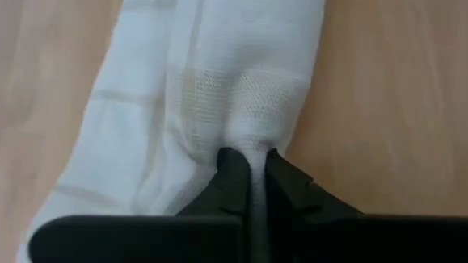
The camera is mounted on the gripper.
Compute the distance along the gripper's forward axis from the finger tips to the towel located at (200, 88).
18 millimetres.
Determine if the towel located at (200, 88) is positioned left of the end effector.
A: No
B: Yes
B: Yes
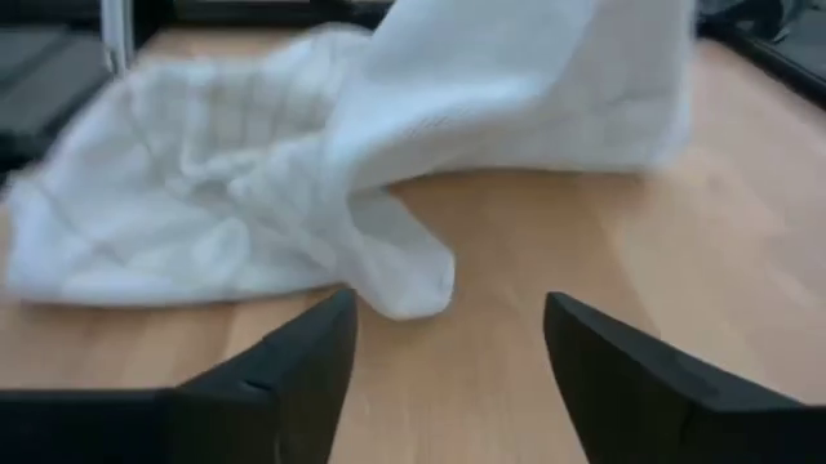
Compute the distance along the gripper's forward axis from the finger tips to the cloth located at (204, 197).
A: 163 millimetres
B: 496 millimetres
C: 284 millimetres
A: 163 millimetres
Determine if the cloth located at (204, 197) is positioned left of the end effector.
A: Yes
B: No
A: Yes
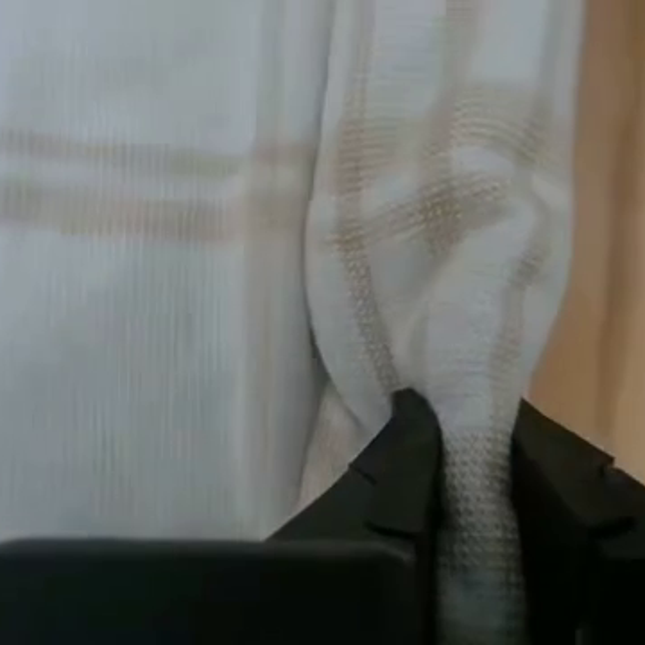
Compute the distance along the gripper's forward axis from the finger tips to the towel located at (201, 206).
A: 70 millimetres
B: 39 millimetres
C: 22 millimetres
B: 39 millimetres
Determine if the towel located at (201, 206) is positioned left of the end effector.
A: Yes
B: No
A: Yes
